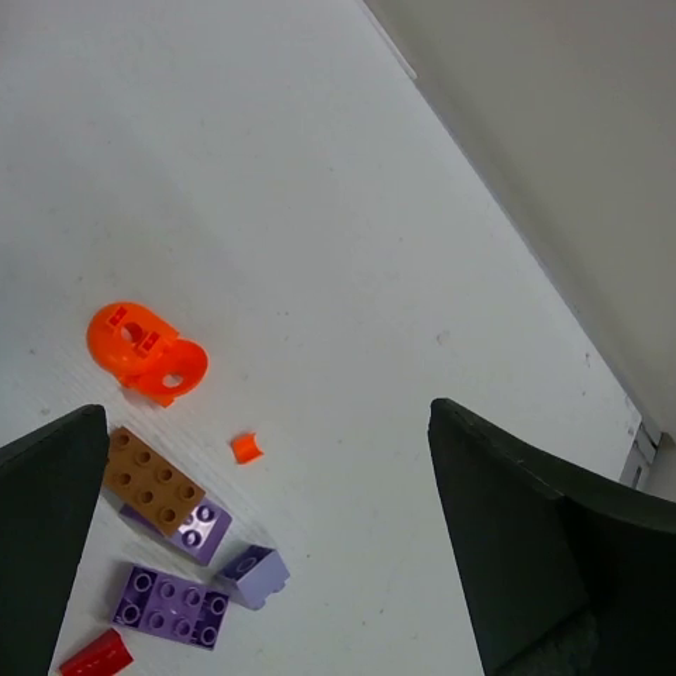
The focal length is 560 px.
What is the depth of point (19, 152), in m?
0.34
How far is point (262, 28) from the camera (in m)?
0.46
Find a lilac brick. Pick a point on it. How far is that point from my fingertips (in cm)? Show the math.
Where the fingertips would meet: pixel (267, 414), depth ≈ 14.9 cm
Lilac brick: pixel (254, 576), depth ≈ 32.4 cm
Forward = object depth - fingertip depth = 32.4 - 14.9 = 17.5 cm
Right of the fingertips ≈ -1.4 cm
Down from the fingertips ≈ 11.8 cm
Straight-line distance = √(forward² + right² + down²) = √(17.5² + (-1.4)² + 11.8²) = 21.2 cm
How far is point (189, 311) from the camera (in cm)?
37.3
